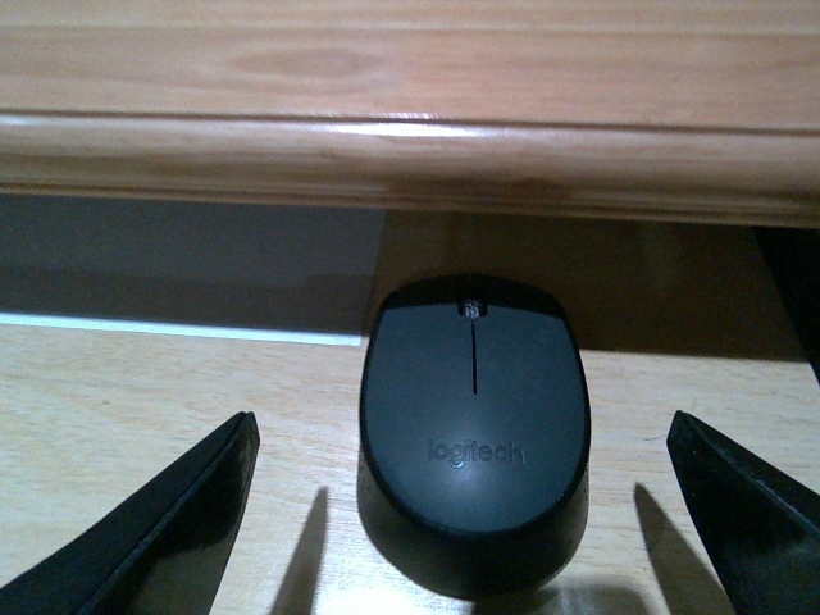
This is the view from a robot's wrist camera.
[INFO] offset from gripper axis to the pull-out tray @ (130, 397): 10 centimetres to the left; 3 centimetres down
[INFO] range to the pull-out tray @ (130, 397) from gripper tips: 11 centimetres
